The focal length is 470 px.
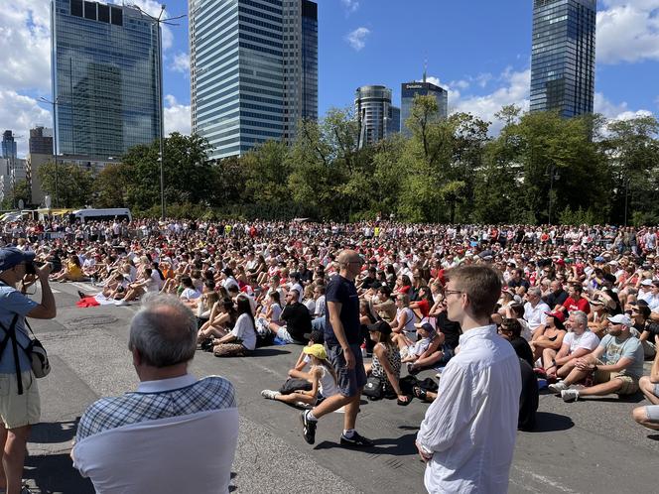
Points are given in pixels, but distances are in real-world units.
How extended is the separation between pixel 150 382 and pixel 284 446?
10.8 ft

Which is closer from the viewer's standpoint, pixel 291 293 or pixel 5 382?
pixel 5 382

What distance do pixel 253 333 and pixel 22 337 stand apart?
4838 mm

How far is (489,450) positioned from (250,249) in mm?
17528

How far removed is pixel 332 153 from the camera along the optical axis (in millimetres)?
54844

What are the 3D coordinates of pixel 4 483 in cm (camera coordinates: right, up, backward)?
(-251, -183, -362)

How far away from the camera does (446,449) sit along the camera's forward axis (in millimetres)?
2275

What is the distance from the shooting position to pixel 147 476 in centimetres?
156

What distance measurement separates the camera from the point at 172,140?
6181 centimetres

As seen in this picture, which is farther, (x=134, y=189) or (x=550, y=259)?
(x=134, y=189)

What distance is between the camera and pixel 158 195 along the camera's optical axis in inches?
2301

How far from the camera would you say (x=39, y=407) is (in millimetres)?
3525

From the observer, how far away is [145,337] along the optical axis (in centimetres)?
171

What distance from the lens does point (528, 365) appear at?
538cm

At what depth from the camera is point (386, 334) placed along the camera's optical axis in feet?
20.2

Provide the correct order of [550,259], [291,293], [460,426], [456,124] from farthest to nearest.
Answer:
1. [456,124]
2. [550,259]
3. [291,293]
4. [460,426]

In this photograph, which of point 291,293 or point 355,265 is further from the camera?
point 291,293

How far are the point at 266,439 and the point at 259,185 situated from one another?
63.1m

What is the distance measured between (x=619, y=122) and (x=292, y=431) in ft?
234

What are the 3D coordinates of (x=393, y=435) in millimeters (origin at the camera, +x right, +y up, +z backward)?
(672, -1985, -4914)

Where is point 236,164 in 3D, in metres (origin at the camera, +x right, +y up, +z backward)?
(-14.51, 12.96, -73.19)

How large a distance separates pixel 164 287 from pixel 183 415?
12767 millimetres

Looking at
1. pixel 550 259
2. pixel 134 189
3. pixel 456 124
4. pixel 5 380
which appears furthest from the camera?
pixel 134 189
